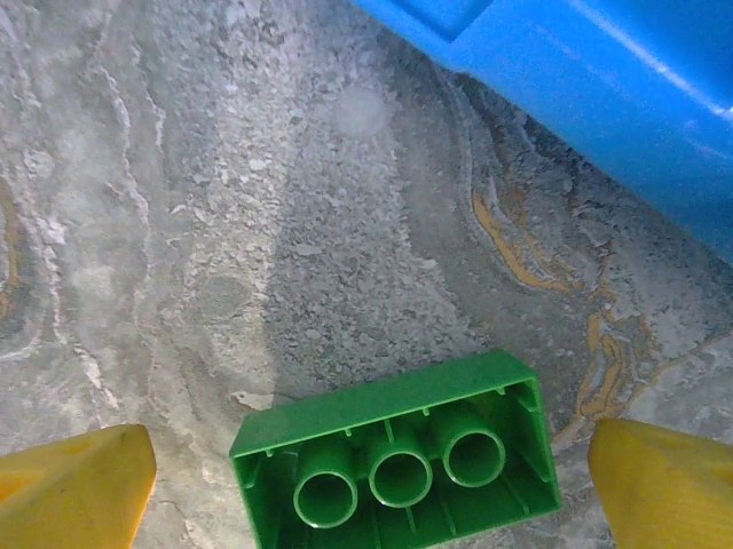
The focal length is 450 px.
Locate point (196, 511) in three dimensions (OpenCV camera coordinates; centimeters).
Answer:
(-4.3, 6.0, 11.1)

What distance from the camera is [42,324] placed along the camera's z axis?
104 millimetres

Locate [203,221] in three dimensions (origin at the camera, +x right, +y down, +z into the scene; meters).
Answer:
(-0.039, -0.013, 0.104)

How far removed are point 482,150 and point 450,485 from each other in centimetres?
7.9

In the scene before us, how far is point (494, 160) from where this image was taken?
4.27 inches

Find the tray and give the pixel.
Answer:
(596,69)

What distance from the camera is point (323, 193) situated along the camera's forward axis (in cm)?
10.6

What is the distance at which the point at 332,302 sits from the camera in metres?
0.11

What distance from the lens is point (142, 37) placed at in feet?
0.33

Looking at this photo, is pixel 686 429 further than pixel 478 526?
Yes

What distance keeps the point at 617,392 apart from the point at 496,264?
49 mm

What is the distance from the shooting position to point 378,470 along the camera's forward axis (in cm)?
9.6

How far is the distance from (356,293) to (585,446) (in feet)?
0.24

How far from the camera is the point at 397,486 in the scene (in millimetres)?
95

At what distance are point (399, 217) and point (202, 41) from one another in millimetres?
60

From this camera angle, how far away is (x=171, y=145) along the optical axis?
0.334ft

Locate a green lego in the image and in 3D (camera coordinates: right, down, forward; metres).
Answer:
(395, 459), at (0.006, 0.041, 0.099)

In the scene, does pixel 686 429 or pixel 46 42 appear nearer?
pixel 46 42
